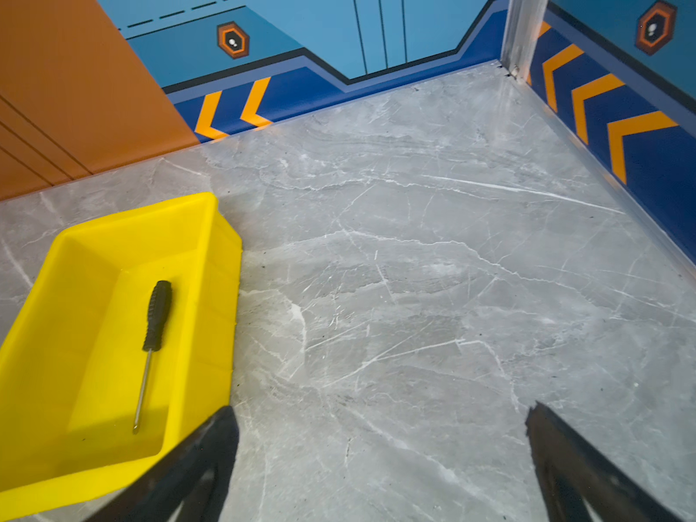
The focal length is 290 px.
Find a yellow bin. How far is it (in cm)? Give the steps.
Pixel: (59, 452)
Endpoints: (107, 216), (107, 493)
Apparent size = 493 - 216 = 277 px
Actual size: about 25.3 cm
Depth = focal length * actual size / apparent size = 290 * 25.3 / 277 = 26.5 cm
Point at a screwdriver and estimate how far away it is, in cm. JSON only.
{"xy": [161, 294], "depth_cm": 32.8}
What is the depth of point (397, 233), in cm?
35.3
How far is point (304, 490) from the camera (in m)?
0.237
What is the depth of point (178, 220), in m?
0.330
